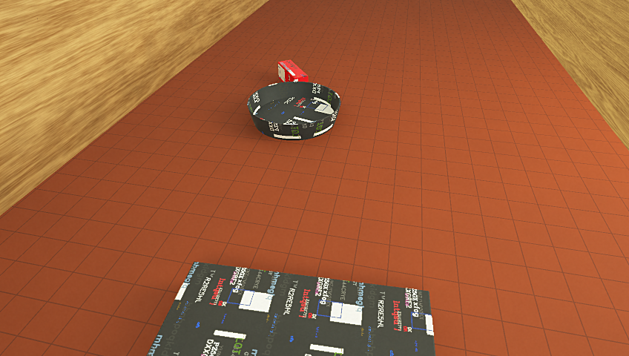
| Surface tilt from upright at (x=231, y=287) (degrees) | 90 |
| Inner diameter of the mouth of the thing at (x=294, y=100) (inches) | 3.9 |
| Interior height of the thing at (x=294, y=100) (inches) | 0.7 |
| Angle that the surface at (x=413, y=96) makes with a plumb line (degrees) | 90 |
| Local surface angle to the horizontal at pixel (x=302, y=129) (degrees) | 78 |
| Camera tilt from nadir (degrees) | 51 |
